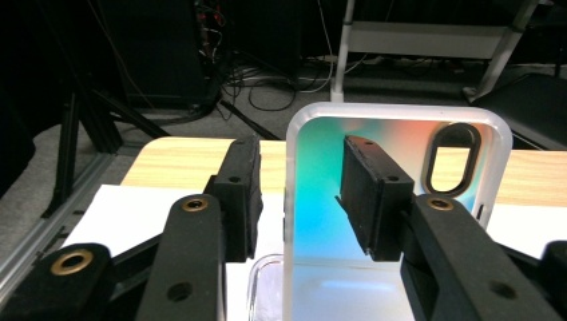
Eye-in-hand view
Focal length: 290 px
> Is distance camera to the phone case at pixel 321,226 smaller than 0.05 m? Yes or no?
no
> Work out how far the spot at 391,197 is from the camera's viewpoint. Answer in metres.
approximately 0.074 m
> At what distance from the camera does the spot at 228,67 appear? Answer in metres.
approximately 1.648 m
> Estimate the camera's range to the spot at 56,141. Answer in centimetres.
approximately 124.4 cm
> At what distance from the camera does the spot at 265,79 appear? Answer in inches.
approximately 65.7 in
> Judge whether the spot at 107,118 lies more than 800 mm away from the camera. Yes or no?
yes
